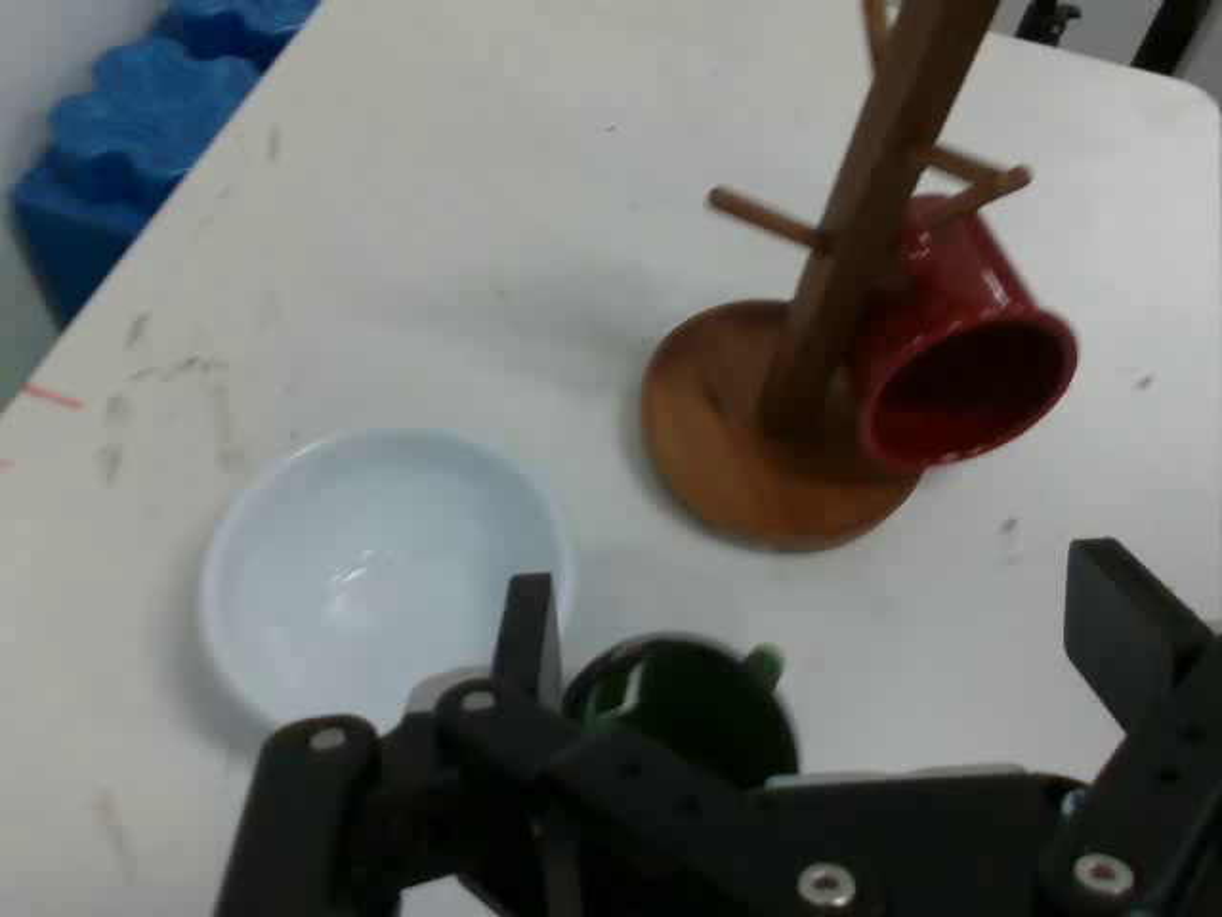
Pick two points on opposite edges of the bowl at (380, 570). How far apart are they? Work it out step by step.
Real span ≈ 15.8 cm
Edge pixels: (214, 670), (522, 478)
Span in the image = √((522 - 214)² + (670 - 478)²) = 363 px
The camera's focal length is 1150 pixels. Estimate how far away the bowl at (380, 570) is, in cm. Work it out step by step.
Distance from the camera = focal length · real span / span in the image = 1150 · 15.8 / 363 = 50.1 cm
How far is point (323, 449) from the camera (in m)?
0.527
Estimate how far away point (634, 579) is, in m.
0.539
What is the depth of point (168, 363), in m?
0.584
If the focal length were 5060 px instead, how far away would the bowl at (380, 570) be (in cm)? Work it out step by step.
Distance from the camera = focal length · real span / span in the image = 5060 · 15.8 / 363 = 220.2 cm
